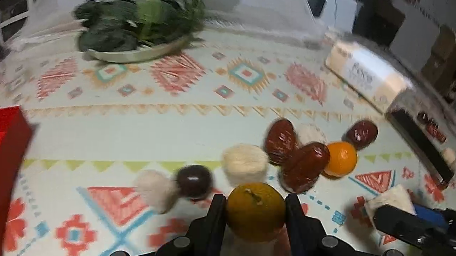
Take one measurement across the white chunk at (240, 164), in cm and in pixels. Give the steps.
Physical span ≈ 3.4 cm
Edge pixels: (223, 167), (268, 160)
Apparent span = √((268 − 223)² + (167 − 160)²) = 46 px
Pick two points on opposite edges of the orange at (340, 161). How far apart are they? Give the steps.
Physical span ≈ 3.2 cm
Edge pixels: (339, 177), (343, 141)
Apparent span = √((343 − 339)² + (177 − 141)²) = 36 px
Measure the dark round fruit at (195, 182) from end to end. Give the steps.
Physical span ≈ 2.4 cm
Edge pixels: (176, 182), (212, 182)
Apparent span = 212 − 176 = 36 px
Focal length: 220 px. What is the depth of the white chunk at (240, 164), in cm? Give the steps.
Distance from the camera = focal length × physical span / apparent span = 220 × 3.4 / 46 = 16.3 cm
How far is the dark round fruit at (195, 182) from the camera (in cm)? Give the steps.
Distance from the camera = focal length × physical span / apparent span = 220 × 2.4 / 36 = 14.7 cm
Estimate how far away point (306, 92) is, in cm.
28.9
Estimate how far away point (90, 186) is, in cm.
13.1
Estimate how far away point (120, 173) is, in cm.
14.7
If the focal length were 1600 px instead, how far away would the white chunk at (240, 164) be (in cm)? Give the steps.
Distance from the camera = focal length × physical span / apparent span = 1600 × 3.4 / 46 = 118.3 cm
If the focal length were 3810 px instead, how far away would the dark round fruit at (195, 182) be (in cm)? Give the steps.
Distance from the camera = focal length × physical span / apparent span = 3810 × 2.4 / 36 = 254.0 cm
